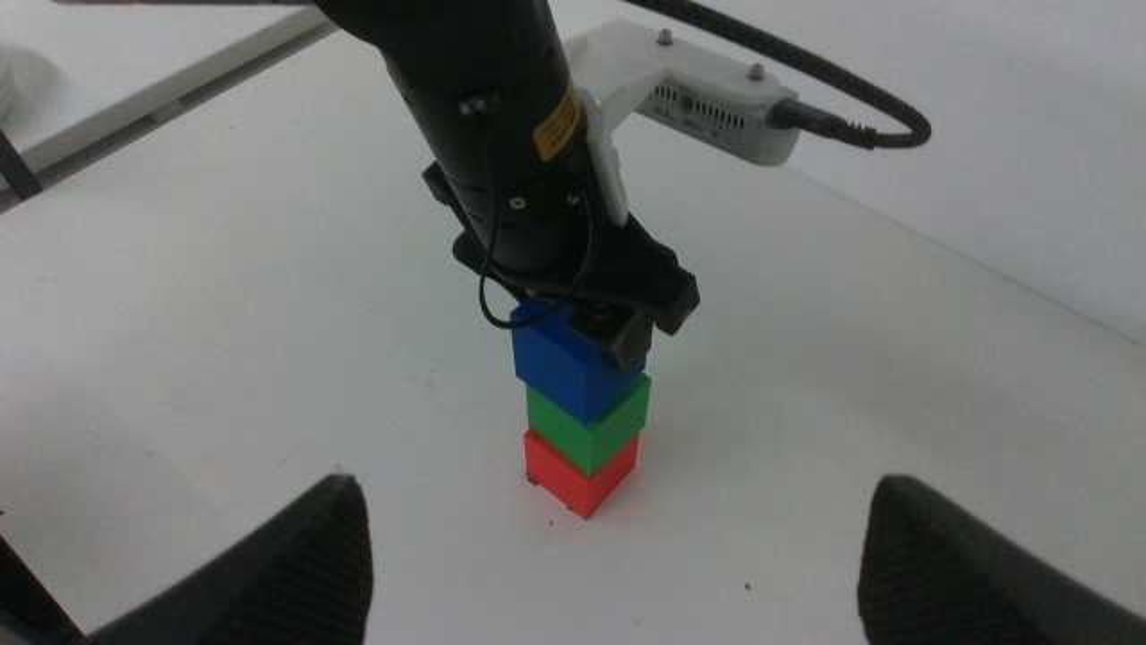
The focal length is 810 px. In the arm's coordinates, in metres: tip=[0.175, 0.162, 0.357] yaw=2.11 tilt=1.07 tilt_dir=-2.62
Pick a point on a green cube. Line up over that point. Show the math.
Green cube: pixel (611, 432)
Where the gripper would land: below the picture
Gap right in the picture ≈ 0.022 m
Gap up in the picture ≈ 0.190 m
Picture right, in the arm's axes = (cos(yaw), sin(yaw)) = (cos(2.11), sin(2.11)) = (-0.513, 0.858)
Picture up, in the arm's axes = (-sin(yaw), cos(yaw)) = (-0.858, -0.513)
Move = gap right × picture right + gap up × picture up = 0.022 × (-0.513, 0.858) + 0.190 × (-0.858, -0.513) = (-0.174, -0.079) m
Goal = tip + move = (0.175, 0.162) + (-0.174, -0.079) = (0.001, 0.083) m
Length of the move = √((-0.174)² + (-0.079)²) = 0.191 m
Lined up before moving (within 0.02 m)? 0.191 ≥ 0.02, so no
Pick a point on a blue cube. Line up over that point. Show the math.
Blue cube: pixel (577, 364)
Where the gripper would land: below the picture
Gap right in the picture ≈ 0.000 m
Gap up in the picture ≈ 0.179 m
Picture right, in the arm's axes = (cos(yaw), sin(yaw)) = (cos(2.11), sin(2.11)) = (-0.513, 0.858)
Picture up, in the arm's axes = (-sin(yaw), cos(yaw)) = (-0.858, -0.513)
Move = gap right × picture right + gap up × picture up = 0.000 × (-0.513, 0.858) + 0.179 × (-0.858, -0.513) = (-0.154, -0.092) m
Goal = tip + move = (0.175, 0.162) + (-0.154, -0.092) = (0.021, 0.070) m
Length of the move = √((-0.154)² + (-0.092)²) = 0.179 m
Lined up before moving (within 0.02 m)? 0.179 ≥ 0.02, so no
